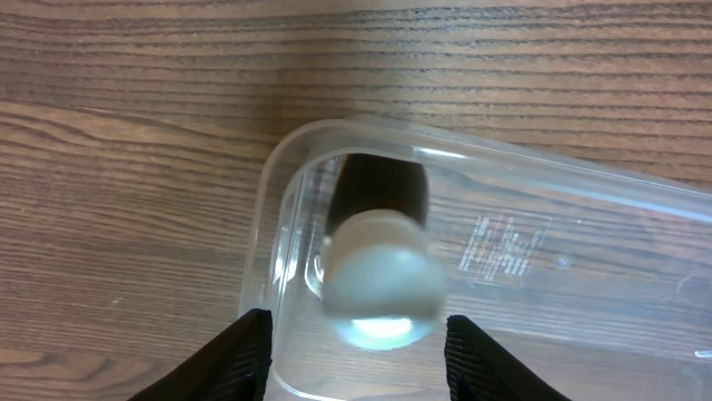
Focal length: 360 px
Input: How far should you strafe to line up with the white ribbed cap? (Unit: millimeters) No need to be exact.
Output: 6 to the right
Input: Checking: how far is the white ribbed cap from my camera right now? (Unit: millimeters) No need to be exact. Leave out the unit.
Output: 133
